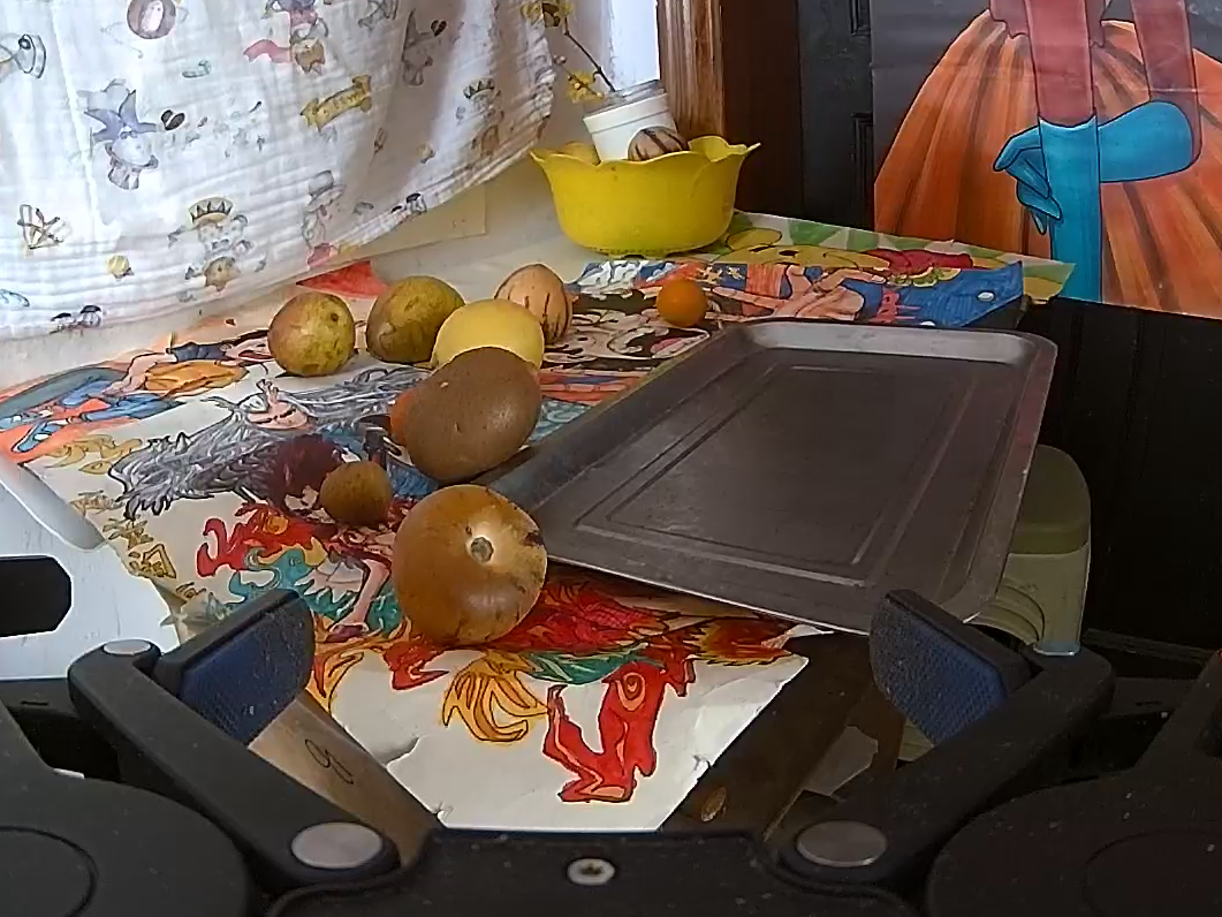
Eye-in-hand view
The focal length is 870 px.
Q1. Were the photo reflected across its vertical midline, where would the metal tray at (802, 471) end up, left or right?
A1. left

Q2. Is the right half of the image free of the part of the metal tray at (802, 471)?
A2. no

